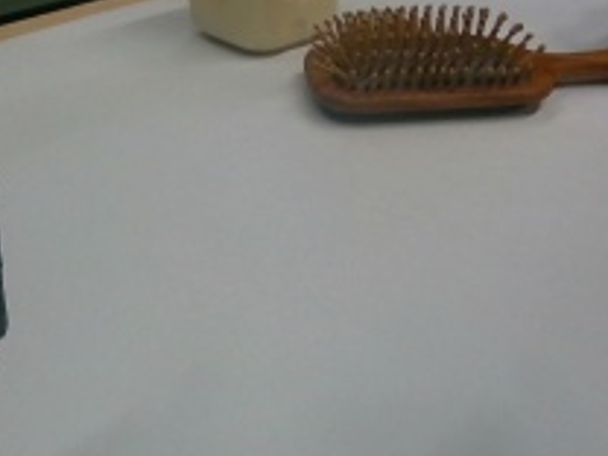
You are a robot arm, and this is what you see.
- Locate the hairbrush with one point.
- (451, 62)
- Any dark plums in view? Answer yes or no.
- No
